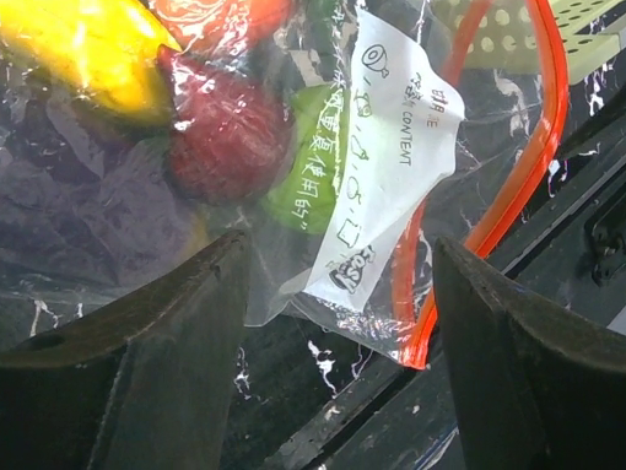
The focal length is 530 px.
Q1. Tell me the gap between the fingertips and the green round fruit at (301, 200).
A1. 52 millimeters.

